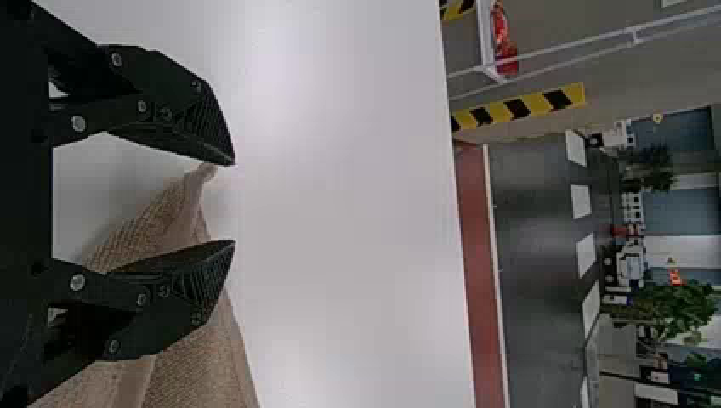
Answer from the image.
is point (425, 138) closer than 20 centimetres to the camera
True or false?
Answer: false
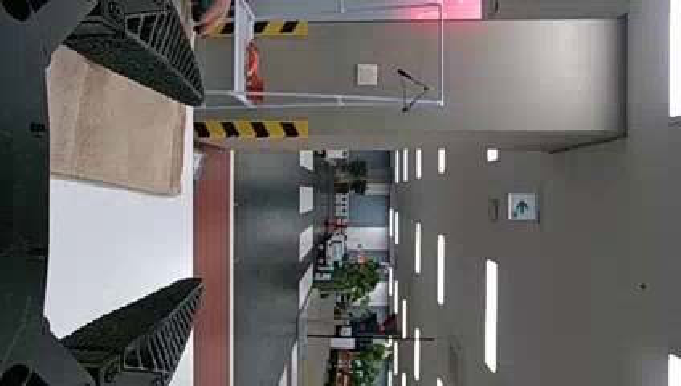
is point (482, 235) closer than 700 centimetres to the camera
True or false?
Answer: true
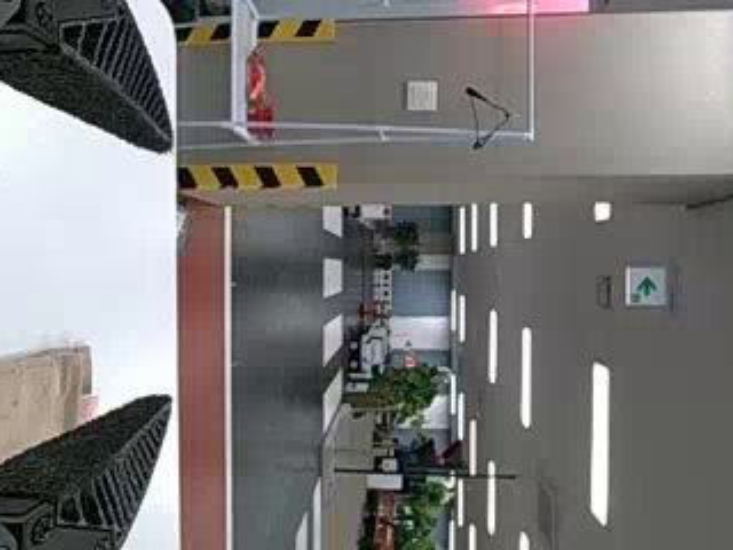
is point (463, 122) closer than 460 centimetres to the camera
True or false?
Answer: true
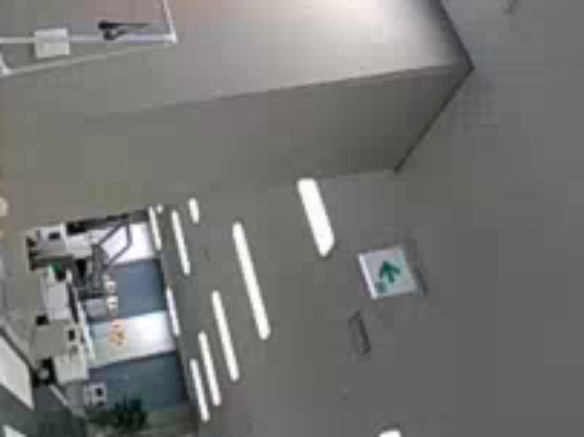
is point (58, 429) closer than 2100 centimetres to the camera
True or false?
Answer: true
